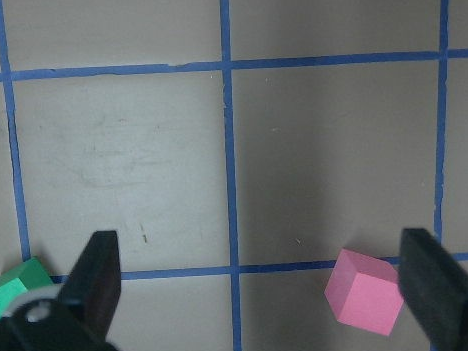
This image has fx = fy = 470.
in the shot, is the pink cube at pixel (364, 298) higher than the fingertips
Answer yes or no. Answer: no
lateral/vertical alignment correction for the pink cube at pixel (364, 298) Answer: 12.8 cm right, 20.8 cm down
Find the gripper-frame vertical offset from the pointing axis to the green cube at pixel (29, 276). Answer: 19.5 cm down
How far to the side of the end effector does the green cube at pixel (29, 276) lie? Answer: 23.1 cm left
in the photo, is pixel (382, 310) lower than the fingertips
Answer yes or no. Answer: yes
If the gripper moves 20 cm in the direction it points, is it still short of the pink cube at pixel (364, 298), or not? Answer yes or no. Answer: yes
